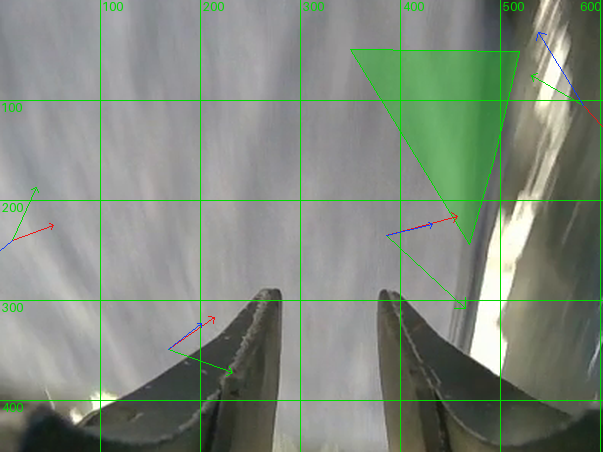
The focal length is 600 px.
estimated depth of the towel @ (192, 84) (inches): 11
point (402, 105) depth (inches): 10
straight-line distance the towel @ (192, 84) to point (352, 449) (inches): 8
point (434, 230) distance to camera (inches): 11
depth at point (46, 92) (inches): 12
